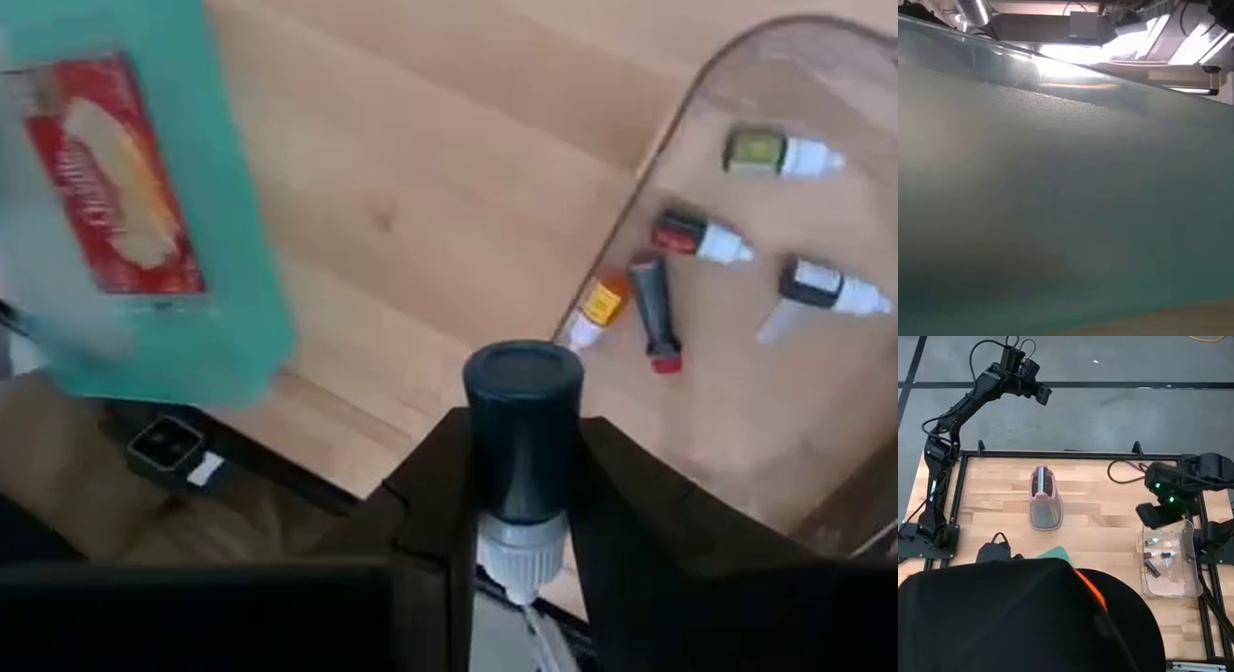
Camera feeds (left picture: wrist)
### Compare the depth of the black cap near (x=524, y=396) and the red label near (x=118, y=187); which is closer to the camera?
the black cap

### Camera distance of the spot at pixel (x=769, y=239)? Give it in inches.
I'd say 11.7 in.

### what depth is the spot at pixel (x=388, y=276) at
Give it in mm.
Around 390 mm.

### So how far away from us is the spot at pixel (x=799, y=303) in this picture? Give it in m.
It's about 0.305 m away.

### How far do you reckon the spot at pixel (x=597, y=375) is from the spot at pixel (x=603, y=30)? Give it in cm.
About 19.0 cm, straight-line.

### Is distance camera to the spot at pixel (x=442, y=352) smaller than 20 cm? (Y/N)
N.

